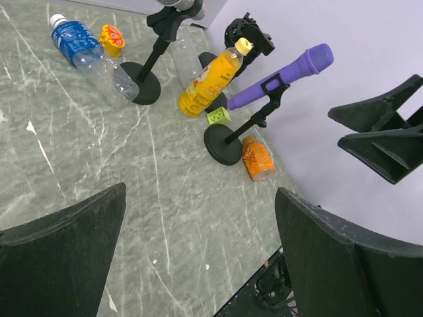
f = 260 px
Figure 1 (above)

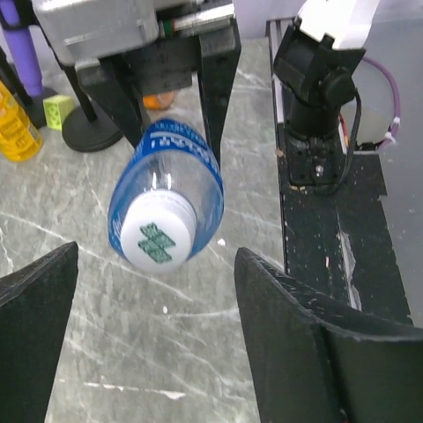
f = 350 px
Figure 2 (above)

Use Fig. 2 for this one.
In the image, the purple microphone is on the left.
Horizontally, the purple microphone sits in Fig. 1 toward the right.
